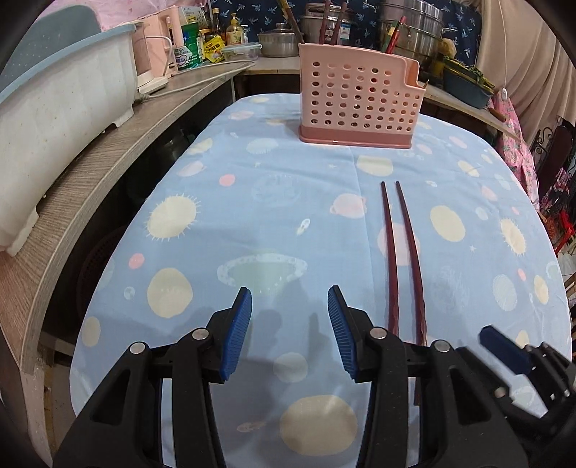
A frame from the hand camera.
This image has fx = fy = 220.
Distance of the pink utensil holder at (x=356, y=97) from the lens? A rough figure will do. 10 inches
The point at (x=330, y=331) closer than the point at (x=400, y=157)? Yes
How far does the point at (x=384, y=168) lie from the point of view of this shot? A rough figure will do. 10 inches
